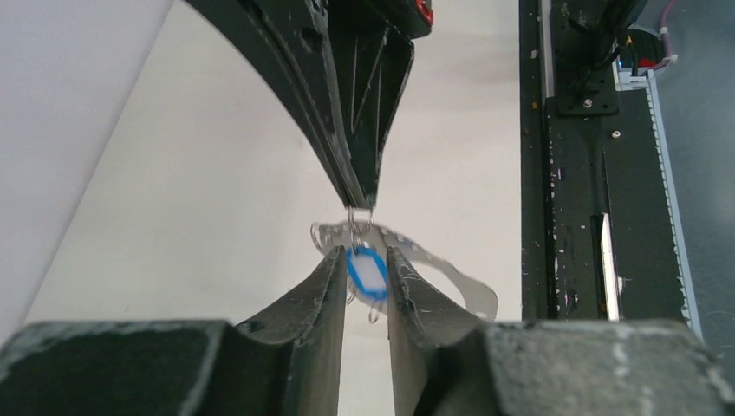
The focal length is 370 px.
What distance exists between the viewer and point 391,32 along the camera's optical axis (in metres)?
0.163

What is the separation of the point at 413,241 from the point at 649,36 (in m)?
0.423

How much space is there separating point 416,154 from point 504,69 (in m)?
0.185

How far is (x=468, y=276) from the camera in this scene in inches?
17.18

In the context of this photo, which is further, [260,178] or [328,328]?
[260,178]

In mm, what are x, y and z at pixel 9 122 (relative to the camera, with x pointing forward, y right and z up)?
(536, -522, 126)

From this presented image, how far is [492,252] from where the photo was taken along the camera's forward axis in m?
0.441

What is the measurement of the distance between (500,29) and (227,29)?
547 mm

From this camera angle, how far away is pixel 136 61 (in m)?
0.733

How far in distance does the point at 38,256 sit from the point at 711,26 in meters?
1.019

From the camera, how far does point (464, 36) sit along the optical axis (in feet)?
1.901

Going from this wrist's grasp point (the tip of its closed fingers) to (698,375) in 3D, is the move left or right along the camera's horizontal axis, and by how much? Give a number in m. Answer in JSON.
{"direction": "right", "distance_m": 0.029}

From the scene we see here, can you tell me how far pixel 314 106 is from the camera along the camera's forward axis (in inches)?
5.78

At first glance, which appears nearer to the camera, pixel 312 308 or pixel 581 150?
pixel 312 308

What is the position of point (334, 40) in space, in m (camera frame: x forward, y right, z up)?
(0.149, -0.014, 0.068)

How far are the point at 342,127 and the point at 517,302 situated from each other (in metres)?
0.343

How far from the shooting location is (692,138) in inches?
17.05

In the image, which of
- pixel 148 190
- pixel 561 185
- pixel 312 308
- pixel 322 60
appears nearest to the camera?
pixel 312 308

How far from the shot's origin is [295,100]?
149 mm

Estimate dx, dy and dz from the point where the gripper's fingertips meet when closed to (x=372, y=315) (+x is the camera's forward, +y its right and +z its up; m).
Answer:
(0.294, 0.005, -0.109)

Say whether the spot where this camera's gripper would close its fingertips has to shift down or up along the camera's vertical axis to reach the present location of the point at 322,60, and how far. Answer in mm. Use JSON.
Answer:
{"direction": "up", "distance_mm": 72}

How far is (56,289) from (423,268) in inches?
22.17

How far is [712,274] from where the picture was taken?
37.5cm

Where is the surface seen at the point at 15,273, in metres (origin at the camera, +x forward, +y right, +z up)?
(0.549, -0.526, -0.095)

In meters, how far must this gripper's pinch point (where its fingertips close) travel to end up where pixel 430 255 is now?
0.313

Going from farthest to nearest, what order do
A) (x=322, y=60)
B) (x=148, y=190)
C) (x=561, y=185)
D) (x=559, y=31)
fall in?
(x=148, y=190)
(x=559, y=31)
(x=561, y=185)
(x=322, y=60)

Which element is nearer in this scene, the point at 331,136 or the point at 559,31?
the point at 331,136
